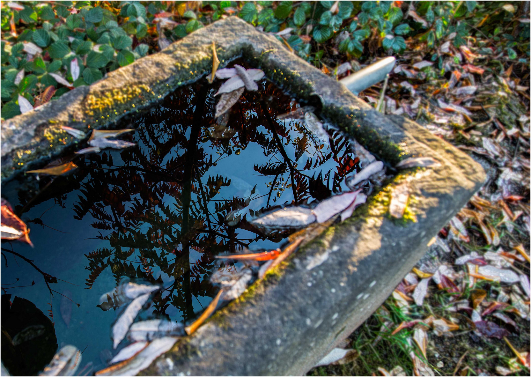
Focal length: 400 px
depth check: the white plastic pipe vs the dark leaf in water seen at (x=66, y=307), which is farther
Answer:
the white plastic pipe
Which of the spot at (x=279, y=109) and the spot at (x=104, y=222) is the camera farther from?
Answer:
the spot at (x=279, y=109)
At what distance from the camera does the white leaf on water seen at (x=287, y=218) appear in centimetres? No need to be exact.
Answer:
63 centimetres
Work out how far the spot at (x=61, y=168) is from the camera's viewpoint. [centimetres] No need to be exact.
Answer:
68 centimetres
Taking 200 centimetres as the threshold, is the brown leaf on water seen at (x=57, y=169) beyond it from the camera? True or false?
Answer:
false
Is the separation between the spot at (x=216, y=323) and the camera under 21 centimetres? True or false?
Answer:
false
